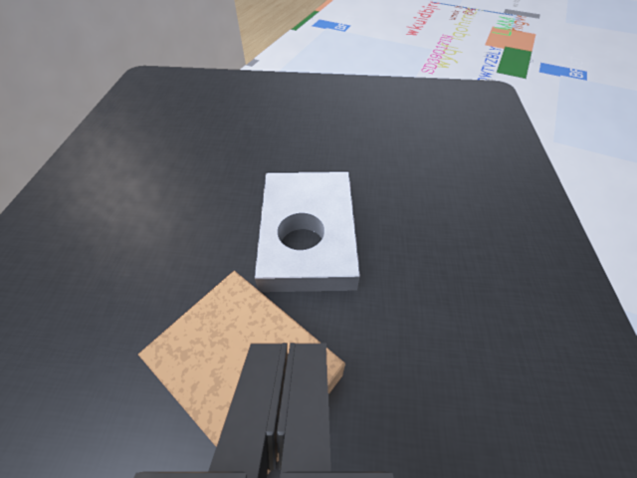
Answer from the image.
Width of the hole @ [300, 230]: 3.0 centimetres
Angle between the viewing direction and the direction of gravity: 36 degrees
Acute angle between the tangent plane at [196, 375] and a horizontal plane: 0 degrees
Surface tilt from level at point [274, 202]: 0 degrees
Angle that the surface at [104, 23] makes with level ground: 90 degrees
